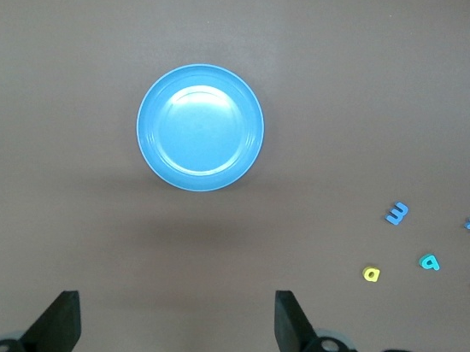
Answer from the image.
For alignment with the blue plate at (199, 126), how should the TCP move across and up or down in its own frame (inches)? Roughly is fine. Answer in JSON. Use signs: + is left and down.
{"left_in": 0, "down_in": -4}

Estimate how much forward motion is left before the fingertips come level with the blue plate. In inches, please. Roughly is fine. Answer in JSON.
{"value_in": 15}

